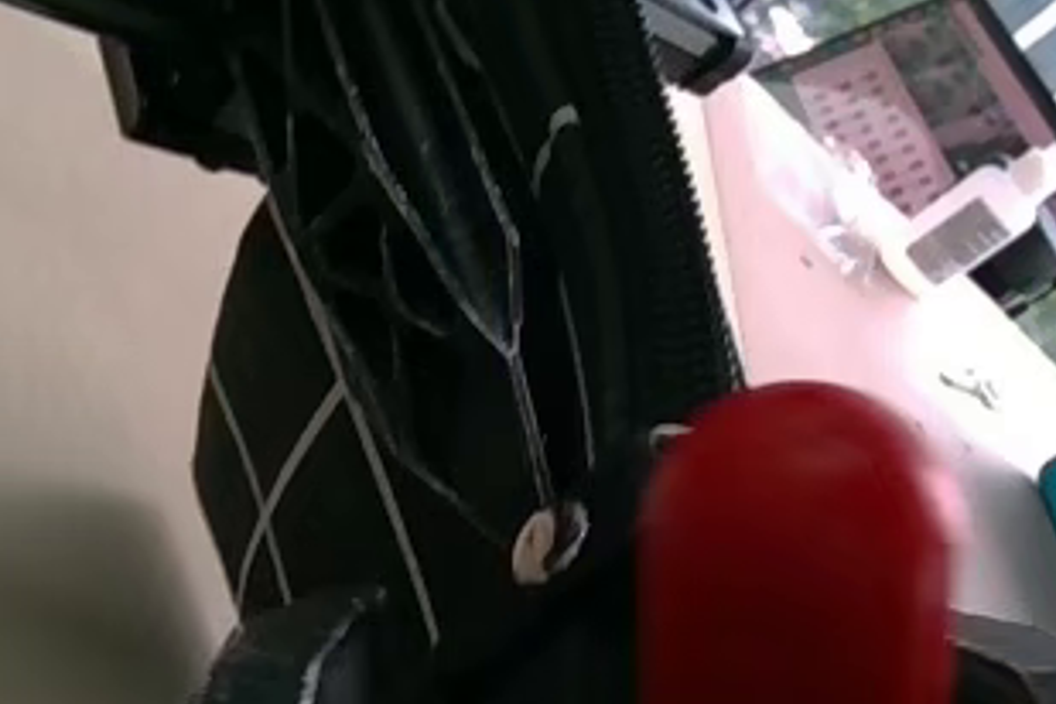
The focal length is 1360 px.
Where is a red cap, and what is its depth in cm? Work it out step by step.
Position in the image: (794, 521)
Edge pixels: (640, 686), (951, 686)
Size in the image = 951 - 640 = 311 px
Real size ≈ 1.6 cm
Depth = focal length * real size / size in the image = 1360 * 1.6 / 311 = 7.0 cm
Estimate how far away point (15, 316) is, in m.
0.225
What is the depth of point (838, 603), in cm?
6.9
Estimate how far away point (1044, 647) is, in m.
0.077
